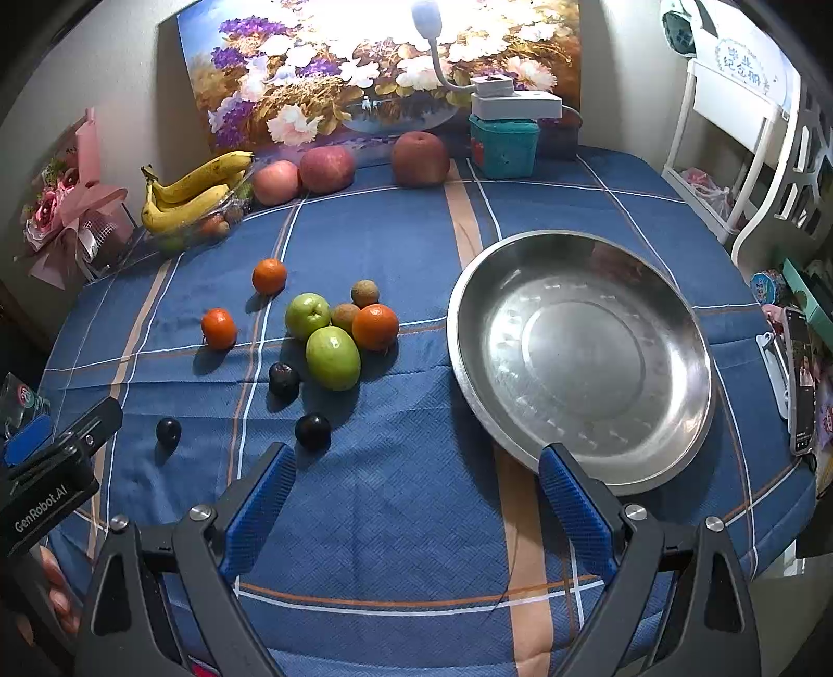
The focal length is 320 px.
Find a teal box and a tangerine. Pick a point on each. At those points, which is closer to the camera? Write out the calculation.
Teal box: at (504, 147), depth ≈ 33.5 cm
Tangerine: at (374, 323), depth ≈ 23.8 cm
Comparison: 23.8 < 33.5
Closer: tangerine
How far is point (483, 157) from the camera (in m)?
0.363
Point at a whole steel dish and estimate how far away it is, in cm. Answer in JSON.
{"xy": [573, 344], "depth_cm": 24.6}
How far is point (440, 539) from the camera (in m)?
0.182
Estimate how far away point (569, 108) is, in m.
0.311
